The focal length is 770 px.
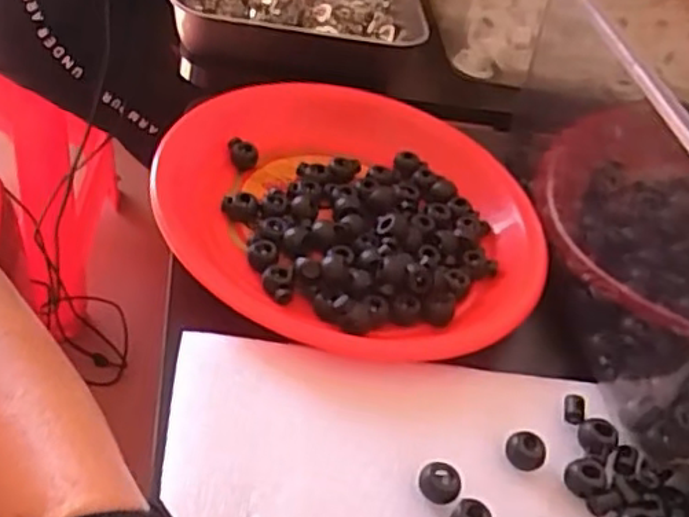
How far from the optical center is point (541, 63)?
634 mm

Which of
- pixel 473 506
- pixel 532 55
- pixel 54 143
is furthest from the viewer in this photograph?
pixel 54 143

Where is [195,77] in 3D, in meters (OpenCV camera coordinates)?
(-0.117, -0.142, 0.589)

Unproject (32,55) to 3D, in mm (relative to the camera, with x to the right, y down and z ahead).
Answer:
(-379, -247, 888)

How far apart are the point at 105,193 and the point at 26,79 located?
0.56 m

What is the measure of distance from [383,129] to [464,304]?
6.00 inches

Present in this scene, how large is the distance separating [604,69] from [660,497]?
1.188 ft

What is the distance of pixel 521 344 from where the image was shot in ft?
1.41

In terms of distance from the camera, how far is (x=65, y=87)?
3.024 ft

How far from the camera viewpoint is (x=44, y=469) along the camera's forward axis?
26.2 cm

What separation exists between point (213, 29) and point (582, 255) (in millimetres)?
296

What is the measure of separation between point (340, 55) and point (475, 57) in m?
0.11

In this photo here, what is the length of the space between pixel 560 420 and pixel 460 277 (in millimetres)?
95

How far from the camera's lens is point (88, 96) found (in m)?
0.92

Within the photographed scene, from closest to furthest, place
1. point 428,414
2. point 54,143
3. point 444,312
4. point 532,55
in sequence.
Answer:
1. point 428,414
2. point 444,312
3. point 532,55
4. point 54,143

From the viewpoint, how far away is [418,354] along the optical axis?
1.291 feet

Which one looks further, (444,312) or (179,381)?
(444,312)

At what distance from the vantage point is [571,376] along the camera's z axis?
0.42 metres

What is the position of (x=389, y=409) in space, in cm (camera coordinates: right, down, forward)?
(2.1, 7.2, 37.7)

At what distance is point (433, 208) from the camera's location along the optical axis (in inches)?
19.39

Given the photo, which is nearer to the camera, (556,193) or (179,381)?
(179,381)

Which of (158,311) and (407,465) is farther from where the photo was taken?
(158,311)

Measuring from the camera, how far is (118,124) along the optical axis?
95.0 cm
